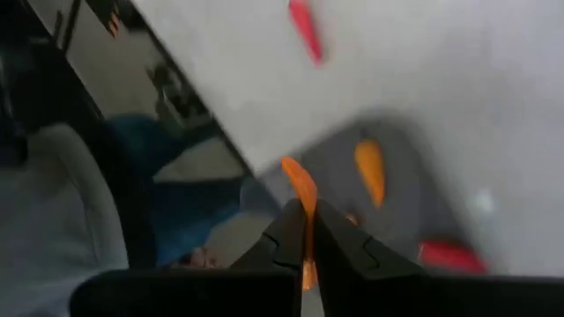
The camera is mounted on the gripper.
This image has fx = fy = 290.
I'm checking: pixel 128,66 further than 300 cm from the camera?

No

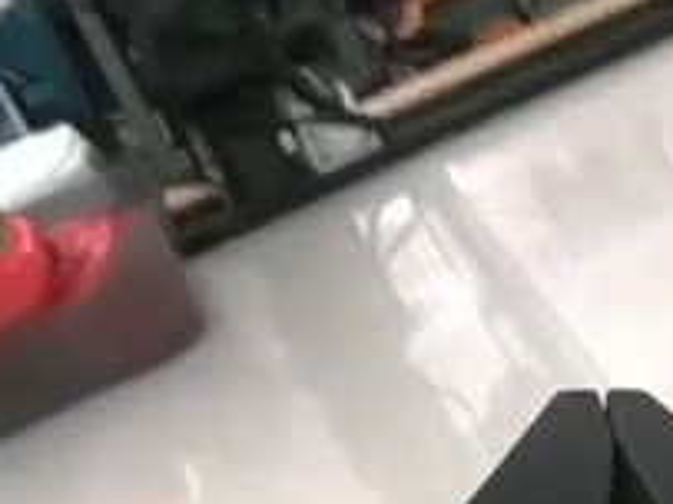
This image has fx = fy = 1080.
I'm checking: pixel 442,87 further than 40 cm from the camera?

Yes

